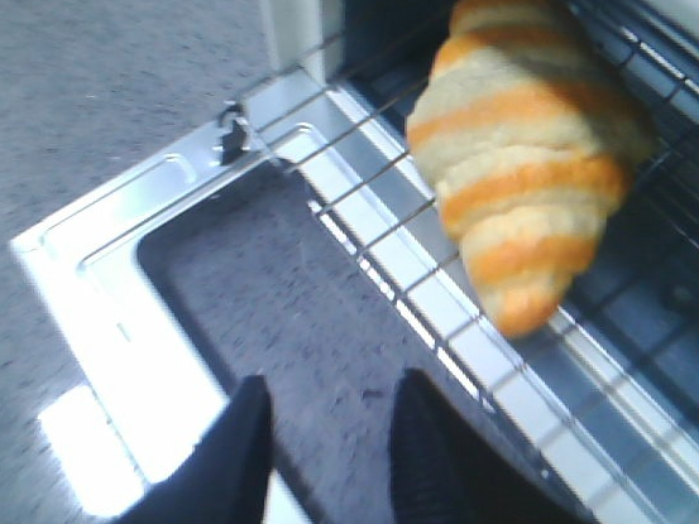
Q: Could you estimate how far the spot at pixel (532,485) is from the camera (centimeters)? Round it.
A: Approximately 8 centimeters.
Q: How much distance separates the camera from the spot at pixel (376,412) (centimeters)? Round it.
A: I'd say 29 centimeters.
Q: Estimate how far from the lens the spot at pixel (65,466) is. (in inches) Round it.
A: 11 inches or so.
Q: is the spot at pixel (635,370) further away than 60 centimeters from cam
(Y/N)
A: N
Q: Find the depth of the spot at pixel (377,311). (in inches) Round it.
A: The depth is 12 inches.
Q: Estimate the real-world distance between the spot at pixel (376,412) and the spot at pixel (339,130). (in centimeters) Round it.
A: roughly 14 centimeters
